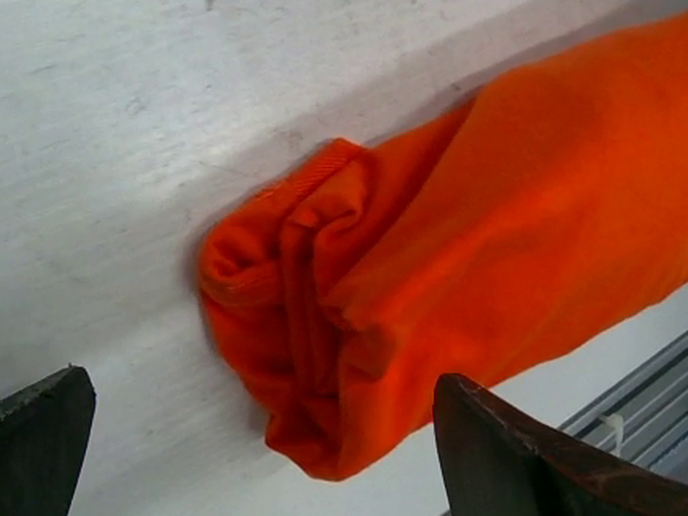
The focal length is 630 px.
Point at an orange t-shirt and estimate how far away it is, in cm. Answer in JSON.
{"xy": [533, 246], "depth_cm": 16.7}
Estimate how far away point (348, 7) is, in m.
0.178
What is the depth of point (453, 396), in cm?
13.3
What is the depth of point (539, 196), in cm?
16.0
